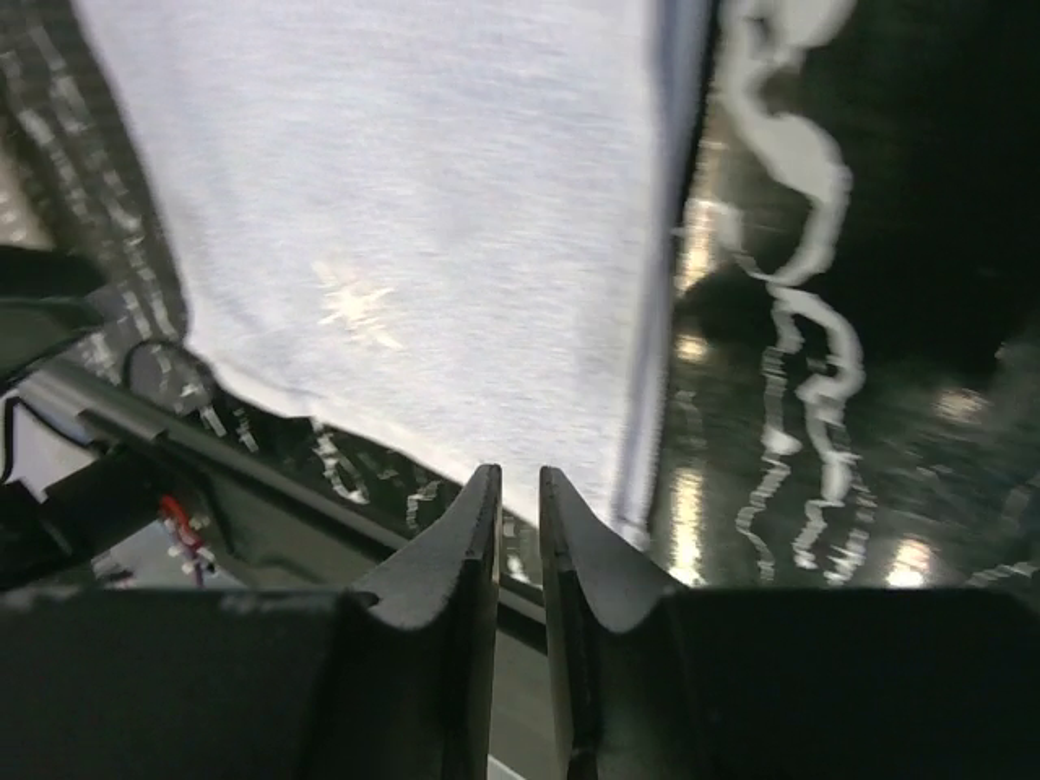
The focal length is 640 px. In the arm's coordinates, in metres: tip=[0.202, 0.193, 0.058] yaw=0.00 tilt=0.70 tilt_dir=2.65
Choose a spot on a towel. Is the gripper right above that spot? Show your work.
Towel: at (416, 195)
Going straight down, the gripper lands at: (625, 387)
Offset right in the picture: about -0.075 m
Offset up in the picture: about 0.045 m
Picture right, in the arm's axes = (cos(yaw), sin(yaw)) = (cos(0.00), sin(0.00)) = (1.000, 0.000)
Picture up, in the arm's axes = (-sin(yaw), cos(yaw)) = (0.000, 1.000)
Move = offset right * picture right + offset up * picture up = -0.075 * (1.000, 0.000) + 0.045 * (0.000, 1.000) = (-0.075, 0.045) m
New position = tip + move = (0.202, 0.193) + (-0.075, 0.045) = (0.127, 0.238) m
Distance to move = sqrt((-0.075)^2 + 0.045^2) = 0.087 m
Lined up (within 0.02 m)? 0.087 >= 0.02, so no
